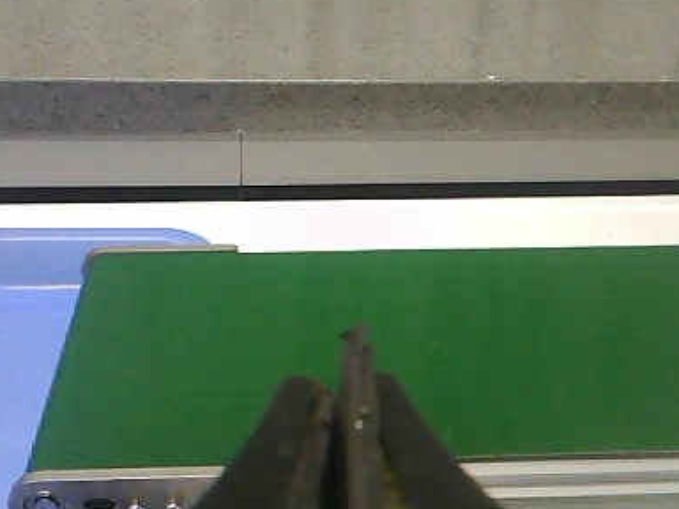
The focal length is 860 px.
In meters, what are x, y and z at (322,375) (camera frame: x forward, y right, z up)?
(0.380, -0.007, -0.053)

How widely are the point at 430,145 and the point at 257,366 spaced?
287 millimetres

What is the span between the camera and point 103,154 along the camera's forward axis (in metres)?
0.612

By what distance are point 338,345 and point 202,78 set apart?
0.869 feet

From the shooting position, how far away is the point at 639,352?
39.7 cm

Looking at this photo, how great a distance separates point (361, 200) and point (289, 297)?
222mm

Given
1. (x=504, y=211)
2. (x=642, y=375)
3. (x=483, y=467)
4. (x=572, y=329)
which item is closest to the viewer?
(x=483, y=467)

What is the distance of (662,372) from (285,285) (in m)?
0.180

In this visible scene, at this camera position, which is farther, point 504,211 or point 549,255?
point 504,211

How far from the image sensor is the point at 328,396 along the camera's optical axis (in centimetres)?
11.3

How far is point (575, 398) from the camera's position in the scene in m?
0.371

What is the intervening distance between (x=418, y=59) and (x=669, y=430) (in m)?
0.353

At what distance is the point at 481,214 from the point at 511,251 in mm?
159

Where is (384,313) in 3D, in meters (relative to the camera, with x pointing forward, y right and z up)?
(0.419, 0.022, -0.029)

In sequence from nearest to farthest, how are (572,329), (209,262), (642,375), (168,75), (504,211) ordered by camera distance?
(642,375) < (572,329) < (209,262) < (168,75) < (504,211)

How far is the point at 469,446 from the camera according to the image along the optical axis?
0.346 meters

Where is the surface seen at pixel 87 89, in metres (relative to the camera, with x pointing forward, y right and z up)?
(0.577, -0.168, 0.111)

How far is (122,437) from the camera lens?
1.130ft

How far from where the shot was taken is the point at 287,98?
59.2 centimetres

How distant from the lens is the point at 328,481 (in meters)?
0.102

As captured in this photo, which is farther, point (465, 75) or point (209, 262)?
point (465, 75)

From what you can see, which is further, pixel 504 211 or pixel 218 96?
pixel 504 211

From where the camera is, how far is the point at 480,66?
0.620 m
